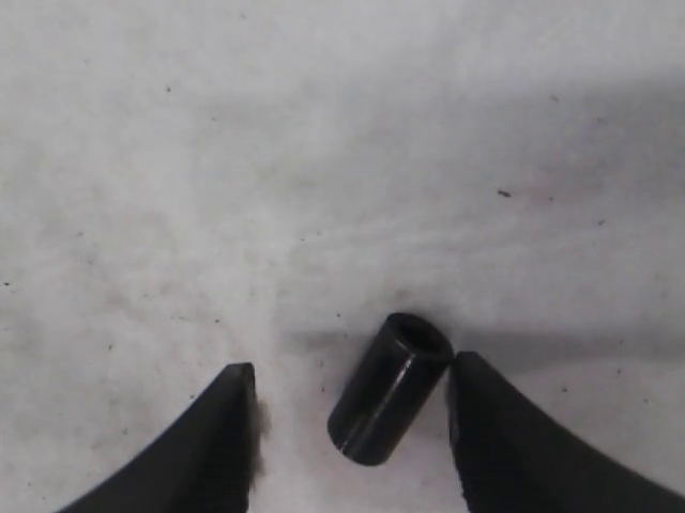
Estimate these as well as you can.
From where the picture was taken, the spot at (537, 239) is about 12.5 cm away.
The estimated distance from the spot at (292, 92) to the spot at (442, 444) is 10.2 cm.
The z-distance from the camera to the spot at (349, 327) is 14.0 cm.
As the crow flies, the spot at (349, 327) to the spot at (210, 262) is 4.1 cm.
